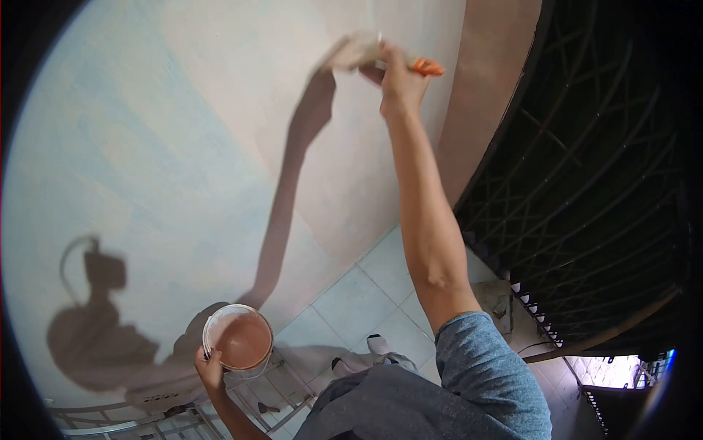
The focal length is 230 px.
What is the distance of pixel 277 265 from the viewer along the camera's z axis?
28.33 inches

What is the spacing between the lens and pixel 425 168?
27.5cm

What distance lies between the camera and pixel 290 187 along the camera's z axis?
20.19 inches

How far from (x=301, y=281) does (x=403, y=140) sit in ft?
2.66

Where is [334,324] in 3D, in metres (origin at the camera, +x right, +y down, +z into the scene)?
(-0.066, 0.562, 1.317)

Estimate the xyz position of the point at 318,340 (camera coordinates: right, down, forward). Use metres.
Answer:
(-0.169, 0.659, 1.286)

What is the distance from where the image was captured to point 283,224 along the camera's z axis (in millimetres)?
594

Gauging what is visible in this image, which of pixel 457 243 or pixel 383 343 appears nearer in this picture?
pixel 457 243

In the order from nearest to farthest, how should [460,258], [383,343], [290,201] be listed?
[460,258] < [290,201] < [383,343]

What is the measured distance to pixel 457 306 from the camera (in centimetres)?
23.7

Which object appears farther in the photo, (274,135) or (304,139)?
(304,139)

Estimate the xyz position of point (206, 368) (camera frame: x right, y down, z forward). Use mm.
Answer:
(-314, 305, 370)

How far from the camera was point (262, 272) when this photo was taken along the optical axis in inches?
26.33

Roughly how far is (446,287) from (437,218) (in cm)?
9.5

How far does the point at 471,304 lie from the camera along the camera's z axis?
241 millimetres

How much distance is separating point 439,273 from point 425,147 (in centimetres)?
17.2

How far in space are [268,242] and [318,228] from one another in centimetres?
19.7

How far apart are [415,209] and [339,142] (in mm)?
312

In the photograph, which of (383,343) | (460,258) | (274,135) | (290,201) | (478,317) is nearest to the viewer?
(478,317)

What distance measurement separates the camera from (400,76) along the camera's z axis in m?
0.24

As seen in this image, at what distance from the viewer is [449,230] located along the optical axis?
0.28 m

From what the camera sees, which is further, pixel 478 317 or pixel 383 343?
pixel 383 343

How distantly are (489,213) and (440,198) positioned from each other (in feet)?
3.19
